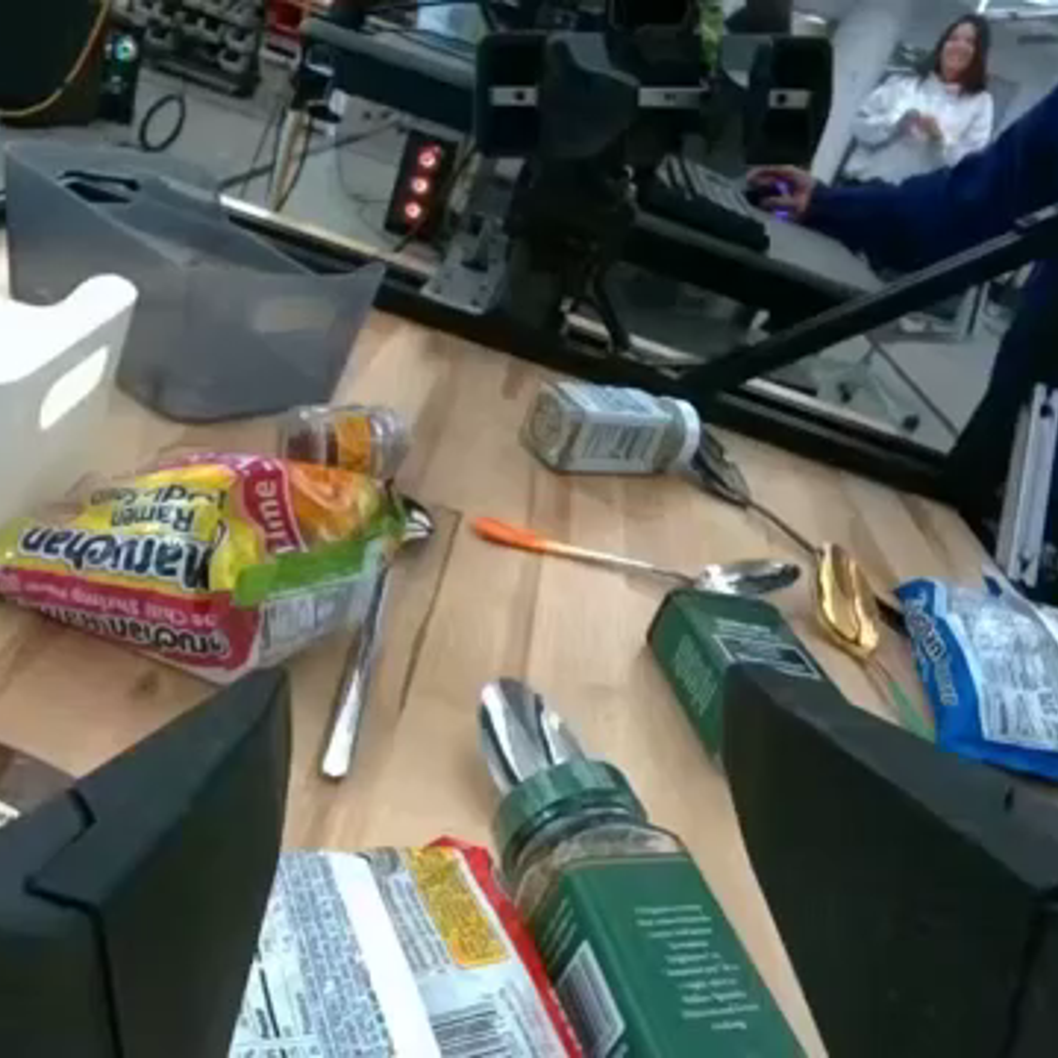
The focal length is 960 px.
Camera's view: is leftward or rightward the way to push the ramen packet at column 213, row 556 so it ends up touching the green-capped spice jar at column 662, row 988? rightward
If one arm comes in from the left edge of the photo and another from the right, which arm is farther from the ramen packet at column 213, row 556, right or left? right
